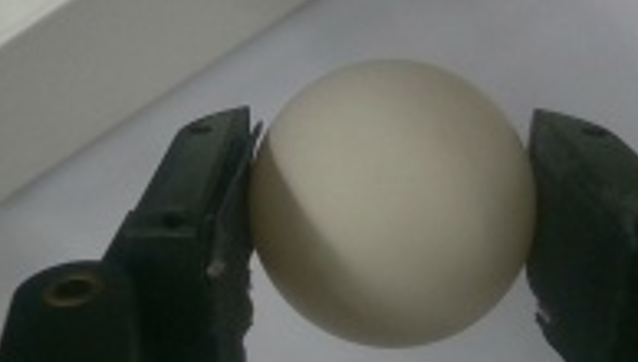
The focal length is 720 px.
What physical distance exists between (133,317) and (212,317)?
1.1cm

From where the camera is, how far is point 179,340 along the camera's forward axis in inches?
3.02

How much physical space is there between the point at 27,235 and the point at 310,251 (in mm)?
214

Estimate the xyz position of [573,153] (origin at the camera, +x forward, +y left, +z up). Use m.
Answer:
(0.087, -0.031, 0.003)

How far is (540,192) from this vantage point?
0.303 ft

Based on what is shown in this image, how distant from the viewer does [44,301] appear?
0.223 feet

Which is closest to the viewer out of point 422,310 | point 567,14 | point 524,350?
point 422,310

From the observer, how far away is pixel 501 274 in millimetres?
90

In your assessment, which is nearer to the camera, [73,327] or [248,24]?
[73,327]

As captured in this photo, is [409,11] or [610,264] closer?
[610,264]

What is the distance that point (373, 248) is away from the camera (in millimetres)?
85

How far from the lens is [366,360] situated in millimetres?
252

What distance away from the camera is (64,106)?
0.232m

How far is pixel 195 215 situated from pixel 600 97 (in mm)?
221

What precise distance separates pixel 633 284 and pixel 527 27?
0.706 feet

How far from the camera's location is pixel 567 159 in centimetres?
8.7

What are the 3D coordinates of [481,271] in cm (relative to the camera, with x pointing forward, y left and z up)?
(8.7, -2.0, -1.1)
